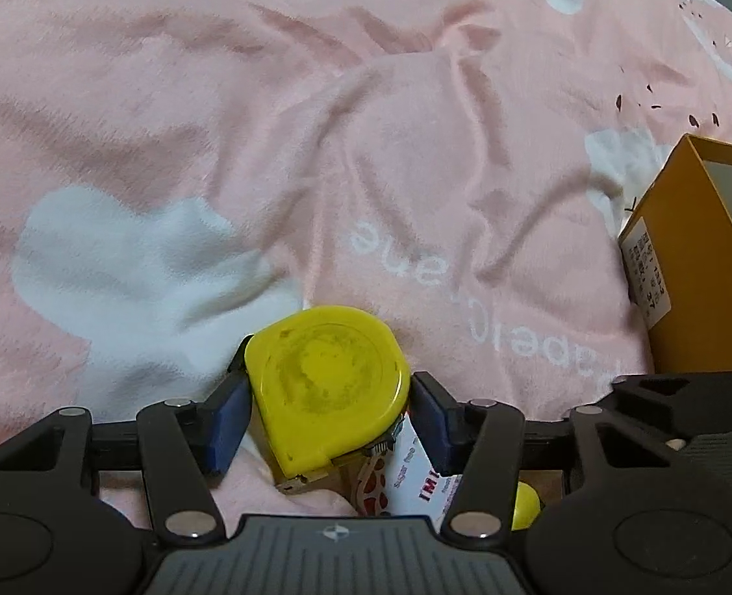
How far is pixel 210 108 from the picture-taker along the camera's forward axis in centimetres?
17.5

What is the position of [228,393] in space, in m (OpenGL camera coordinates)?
(-0.035, -0.026, -0.122)

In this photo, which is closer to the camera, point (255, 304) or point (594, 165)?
point (255, 304)

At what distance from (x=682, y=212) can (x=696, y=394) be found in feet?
0.450

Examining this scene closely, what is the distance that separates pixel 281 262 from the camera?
7.57 inches

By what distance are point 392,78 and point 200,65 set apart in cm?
12.4

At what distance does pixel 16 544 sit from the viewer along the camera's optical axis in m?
0.047

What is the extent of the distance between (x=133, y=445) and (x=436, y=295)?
15.2 centimetres

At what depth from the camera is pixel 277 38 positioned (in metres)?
0.236

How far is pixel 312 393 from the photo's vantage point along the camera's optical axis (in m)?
0.141

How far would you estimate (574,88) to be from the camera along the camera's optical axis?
1.020ft

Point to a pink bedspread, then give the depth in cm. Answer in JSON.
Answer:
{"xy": [216, 93], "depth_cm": 18.2}

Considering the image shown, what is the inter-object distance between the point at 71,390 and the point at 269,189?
0.367 ft

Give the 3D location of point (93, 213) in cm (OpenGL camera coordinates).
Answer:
(-8.5, 2.5, -13.3)

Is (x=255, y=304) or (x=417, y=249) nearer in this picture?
(x=255, y=304)

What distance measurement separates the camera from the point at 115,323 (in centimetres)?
13.0

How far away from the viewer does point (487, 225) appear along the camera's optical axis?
261 mm

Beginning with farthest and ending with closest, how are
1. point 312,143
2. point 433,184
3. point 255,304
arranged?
1. point 433,184
2. point 312,143
3. point 255,304
